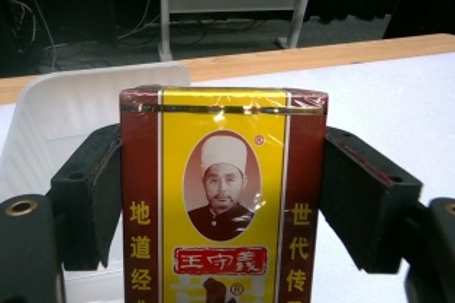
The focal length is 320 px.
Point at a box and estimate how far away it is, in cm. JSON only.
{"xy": [223, 144], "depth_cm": 8.2}
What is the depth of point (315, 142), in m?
0.08
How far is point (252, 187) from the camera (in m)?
0.08
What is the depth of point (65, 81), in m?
0.24
